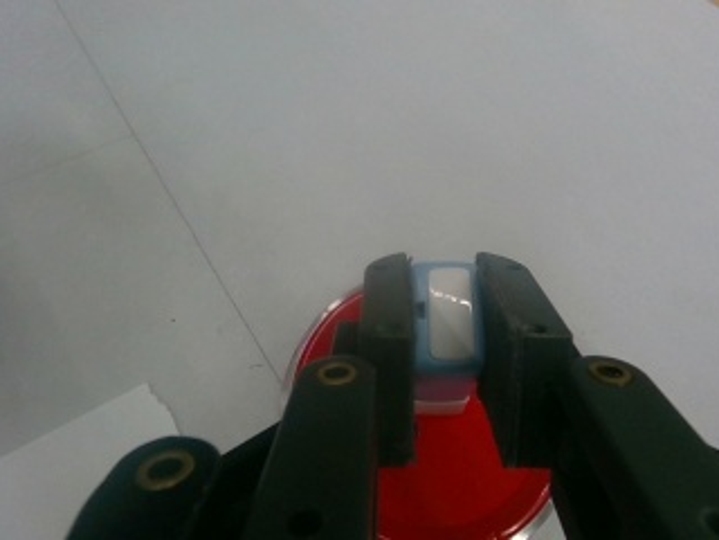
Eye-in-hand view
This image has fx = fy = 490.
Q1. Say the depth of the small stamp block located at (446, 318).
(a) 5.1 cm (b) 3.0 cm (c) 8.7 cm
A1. c

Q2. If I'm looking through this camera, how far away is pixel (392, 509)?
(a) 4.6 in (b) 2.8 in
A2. a

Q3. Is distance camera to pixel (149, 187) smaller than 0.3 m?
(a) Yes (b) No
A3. a

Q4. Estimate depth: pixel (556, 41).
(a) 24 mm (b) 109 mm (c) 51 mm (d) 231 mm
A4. d

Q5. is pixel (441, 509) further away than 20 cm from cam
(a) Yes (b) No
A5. b

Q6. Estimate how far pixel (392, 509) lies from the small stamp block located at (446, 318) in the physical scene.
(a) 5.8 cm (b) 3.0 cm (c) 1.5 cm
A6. a

